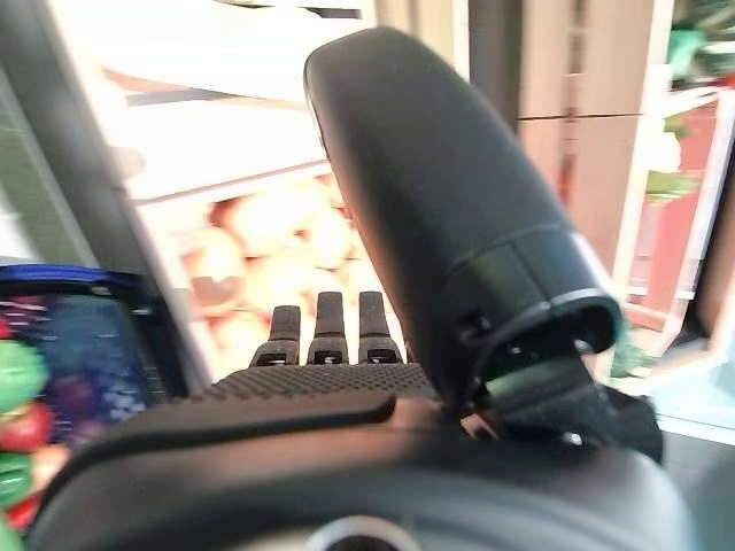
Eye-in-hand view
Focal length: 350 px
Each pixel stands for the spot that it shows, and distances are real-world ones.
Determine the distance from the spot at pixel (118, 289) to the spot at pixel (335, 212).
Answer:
24.2 centimetres.
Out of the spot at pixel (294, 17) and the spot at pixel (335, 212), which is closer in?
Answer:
The spot at pixel (294, 17).
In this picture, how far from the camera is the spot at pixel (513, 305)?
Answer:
5.2 centimetres.
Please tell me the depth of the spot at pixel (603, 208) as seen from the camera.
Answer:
35.9 centimetres.
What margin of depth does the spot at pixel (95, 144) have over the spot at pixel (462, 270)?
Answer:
17.0 centimetres.
